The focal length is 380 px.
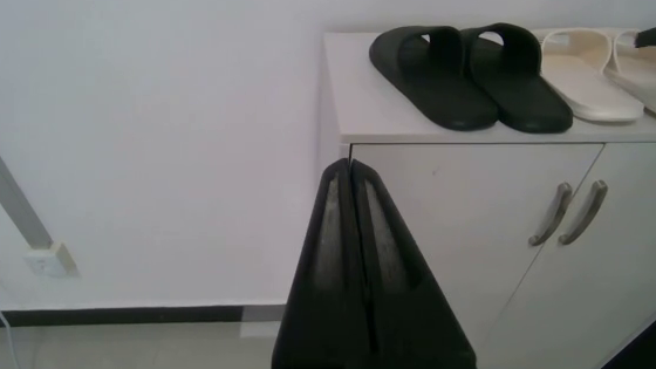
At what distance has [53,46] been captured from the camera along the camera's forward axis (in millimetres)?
490

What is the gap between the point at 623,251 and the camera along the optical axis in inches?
17.53

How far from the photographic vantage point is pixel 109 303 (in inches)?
32.80

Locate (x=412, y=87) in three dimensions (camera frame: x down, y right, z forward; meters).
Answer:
(-0.087, 0.076, 0.344)

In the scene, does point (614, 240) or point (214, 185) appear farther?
point (214, 185)

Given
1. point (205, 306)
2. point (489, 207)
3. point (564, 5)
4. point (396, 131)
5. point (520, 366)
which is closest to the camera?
point (396, 131)

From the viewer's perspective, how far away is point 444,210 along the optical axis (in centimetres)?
36.6

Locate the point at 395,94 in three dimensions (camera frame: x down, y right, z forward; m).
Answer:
(-0.084, 0.063, 0.356)

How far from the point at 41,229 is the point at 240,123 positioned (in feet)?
1.440

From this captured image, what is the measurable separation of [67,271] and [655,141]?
0.927 metres

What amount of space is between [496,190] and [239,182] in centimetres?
42.6

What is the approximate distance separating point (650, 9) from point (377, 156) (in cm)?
53.1

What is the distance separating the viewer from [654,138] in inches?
13.38

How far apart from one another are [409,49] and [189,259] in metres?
0.594

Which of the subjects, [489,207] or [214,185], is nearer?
[489,207]

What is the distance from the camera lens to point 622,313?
54.1cm

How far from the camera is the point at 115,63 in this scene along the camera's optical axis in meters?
0.511

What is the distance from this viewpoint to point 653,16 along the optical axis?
1.817 feet

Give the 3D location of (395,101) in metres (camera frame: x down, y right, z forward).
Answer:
(-0.075, 0.061, 0.345)

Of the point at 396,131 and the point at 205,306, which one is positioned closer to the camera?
the point at 396,131

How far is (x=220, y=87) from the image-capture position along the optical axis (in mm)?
546

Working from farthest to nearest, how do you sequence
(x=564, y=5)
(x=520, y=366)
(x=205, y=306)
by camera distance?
(x=205, y=306), (x=520, y=366), (x=564, y=5)

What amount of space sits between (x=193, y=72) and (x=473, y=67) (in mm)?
368
